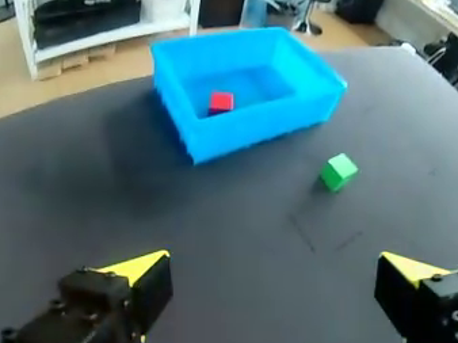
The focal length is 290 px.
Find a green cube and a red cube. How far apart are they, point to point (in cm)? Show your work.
Green cube: at (338, 171), depth: about 33.2 cm
Red cube: at (221, 102), depth: about 34.9 cm
Gap in the image plane: about 16.5 cm
Depth gap = 34.9 - 33.2 = 1.7 cm
Straight-line distance = sqrt(gap in the image plane^2 + depth gap^2) = sqrt(16.5^2 + 1.7^2) = 16.6 cm
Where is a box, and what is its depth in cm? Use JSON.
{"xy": [260, 124], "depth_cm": 33.4}
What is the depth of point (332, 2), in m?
2.639
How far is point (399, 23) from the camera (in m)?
2.573
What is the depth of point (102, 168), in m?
0.286
